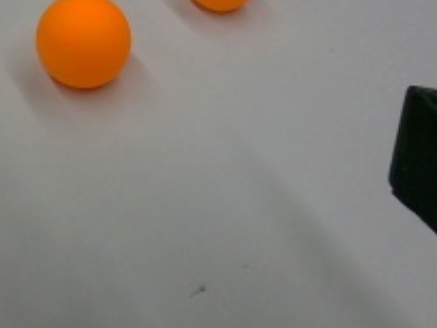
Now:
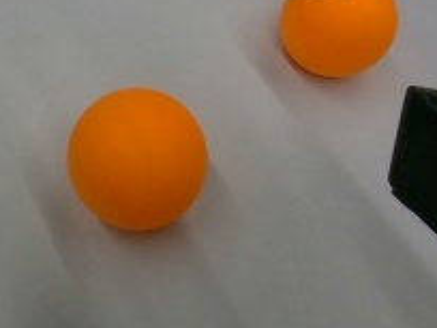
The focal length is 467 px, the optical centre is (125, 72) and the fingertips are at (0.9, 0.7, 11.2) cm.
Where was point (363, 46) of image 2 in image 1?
out of view
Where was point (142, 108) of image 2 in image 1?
[87, 2]
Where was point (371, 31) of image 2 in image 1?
out of view
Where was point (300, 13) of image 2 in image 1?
out of view
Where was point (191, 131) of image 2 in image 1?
[120, 17]
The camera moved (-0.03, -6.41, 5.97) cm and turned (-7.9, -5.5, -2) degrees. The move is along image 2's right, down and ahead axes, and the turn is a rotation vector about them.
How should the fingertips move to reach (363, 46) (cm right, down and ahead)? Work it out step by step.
In image 1: out of view, so can't triangulate
Depth by eye ≈ 15.5 cm
Right of the camera = (x − centre x) × depth ÷ focal length = (363 − 125) × 15.5 ÷ 467 = 7.9 cm
Down from the camera = (y − centre y) × depth ÷ focal length = (46 − 72) × 15.5 ÷ 467 = -0.9 cm
From the fingertips = (right, down, depth) − fingertips = (7.9, -0.9, 15.5) − (0.9, 0.7, 11.2) = (7.0, -1.6, 4.3) cm
Between the fingers? no
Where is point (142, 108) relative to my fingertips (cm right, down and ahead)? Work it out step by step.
In image 1: (87, 2)
Lens distortion: small
Without the rotation = (87, 2) rotated by (7.9, 5.5, 2) degrees = (135, -66)
Shift in y = -66 − 108 = -174 px
Pixels from centre = -66 − 72 = -138 px
Depth = (focal length × move down − pixels from centre × move ahead) ÷ shift = (467 × (-6.41) − (-138) × 5.97) ÷ (-174) = (-2993.47 − (-823.86)) ÷ (-174) = -2169.61 ÷ (-174) = 12.5 cm
Right of the camera = (x − centre x) × depth ÷ focal length = (142 − 125) × 12.5 ÷ 467 = 0.5 cm
Down from the camera = (y − centre y) × depth ÷ focal length = (108 − 72) × 12.5 ÷ 467 = 1.0 cm
From the fingertips = (right, down, depth) − fingertips = (0.5, 1.0, 12.5) − (0.9, 0.7, 11.2) = (-0.4, 0.3, 1.3) cm
Between the fingers? maybe
